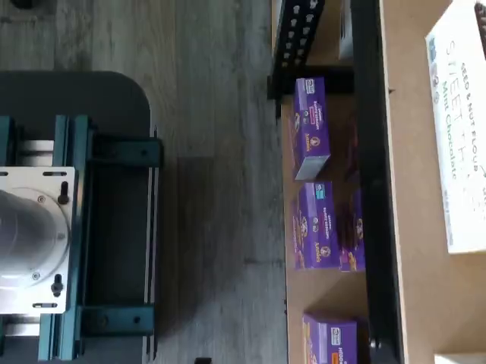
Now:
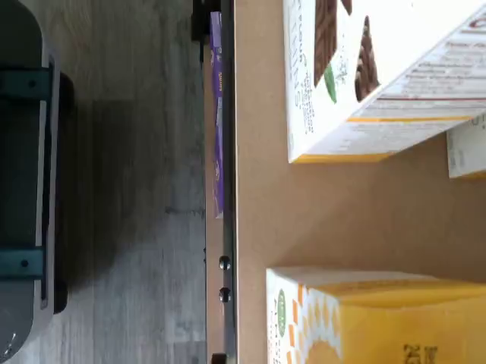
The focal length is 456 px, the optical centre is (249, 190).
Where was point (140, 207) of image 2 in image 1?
[221, 258]
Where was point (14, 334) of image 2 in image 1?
out of view
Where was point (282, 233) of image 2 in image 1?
[446, 320]
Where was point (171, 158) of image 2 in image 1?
[250, 210]
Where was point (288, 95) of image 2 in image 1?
[448, 192]
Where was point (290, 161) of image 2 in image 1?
[451, 251]
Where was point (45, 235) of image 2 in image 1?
[149, 290]
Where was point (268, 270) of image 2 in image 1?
[438, 356]
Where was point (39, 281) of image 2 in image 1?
[145, 337]
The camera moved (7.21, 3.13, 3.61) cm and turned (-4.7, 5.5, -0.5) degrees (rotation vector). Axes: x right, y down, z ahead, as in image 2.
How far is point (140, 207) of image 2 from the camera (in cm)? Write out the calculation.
Same point in image 1: (221, 258)
Lens distortion: small
With the camera's turn undone = (221, 258) rotated by (4.7, -5.5, 0.5) degrees = (177, 220)
Disparity in x = 177 − 140 = 37 px
Pixels from centre = 177 − 249 = -72 px
Depth = (focal length × move right − pixels from centre × move ahead) ÷ disparity = (456 × 7.21 − (-72) × 3.61) ÷ 37 = (3287.76 − (-259.92)) ÷ 37 = 3547.68 ÷ 37 = 95.9 cm
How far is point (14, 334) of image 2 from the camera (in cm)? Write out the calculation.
Same point in image 1: out of view, so can't triangulate
Depth by eye ≈ 60.5 cm
